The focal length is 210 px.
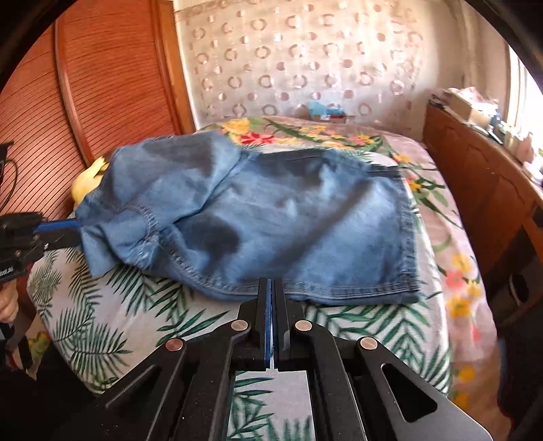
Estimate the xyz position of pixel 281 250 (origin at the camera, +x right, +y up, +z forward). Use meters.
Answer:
(0.011, -0.017, 0.184)

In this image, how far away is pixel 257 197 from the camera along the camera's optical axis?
245 mm

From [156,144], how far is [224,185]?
18.7 centimetres

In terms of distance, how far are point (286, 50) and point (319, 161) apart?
1816 mm

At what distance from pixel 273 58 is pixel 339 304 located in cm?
203.6

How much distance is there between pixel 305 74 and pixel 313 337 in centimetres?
202.3

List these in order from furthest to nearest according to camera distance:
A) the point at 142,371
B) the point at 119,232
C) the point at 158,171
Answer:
the point at 158,171 → the point at 119,232 → the point at 142,371

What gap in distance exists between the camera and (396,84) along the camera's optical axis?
1226 millimetres

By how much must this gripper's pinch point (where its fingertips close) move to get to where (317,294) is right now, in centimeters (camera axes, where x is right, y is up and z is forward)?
(3.5, -1.2, 2.3)

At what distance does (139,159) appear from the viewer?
0.997ft

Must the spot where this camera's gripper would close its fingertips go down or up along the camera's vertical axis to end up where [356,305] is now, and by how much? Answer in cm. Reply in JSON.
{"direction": "down", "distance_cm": 2.4}

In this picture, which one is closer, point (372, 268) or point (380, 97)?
point (372, 268)

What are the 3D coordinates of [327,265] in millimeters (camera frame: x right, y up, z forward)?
(48, -29, 169)

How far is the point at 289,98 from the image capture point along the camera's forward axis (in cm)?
167.3

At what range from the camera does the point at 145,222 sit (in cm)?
18.6

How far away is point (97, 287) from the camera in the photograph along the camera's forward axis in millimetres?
183

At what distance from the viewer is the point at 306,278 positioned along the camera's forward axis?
161 millimetres

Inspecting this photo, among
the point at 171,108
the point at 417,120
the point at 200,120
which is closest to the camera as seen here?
the point at 171,108

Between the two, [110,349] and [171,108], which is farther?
[171,108]

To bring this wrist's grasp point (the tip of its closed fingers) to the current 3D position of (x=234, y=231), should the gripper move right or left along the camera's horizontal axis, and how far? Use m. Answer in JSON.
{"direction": "left", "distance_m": 0.033}

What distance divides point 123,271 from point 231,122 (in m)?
1.279

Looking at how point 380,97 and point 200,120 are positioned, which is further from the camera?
point 200,120

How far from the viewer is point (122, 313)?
160mm

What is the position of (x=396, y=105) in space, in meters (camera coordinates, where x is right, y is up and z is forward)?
(1.121, 1.106, 1.361)

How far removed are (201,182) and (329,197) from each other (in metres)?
0.156

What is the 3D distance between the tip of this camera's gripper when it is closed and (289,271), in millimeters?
39

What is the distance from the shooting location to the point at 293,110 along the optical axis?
174.3 cm
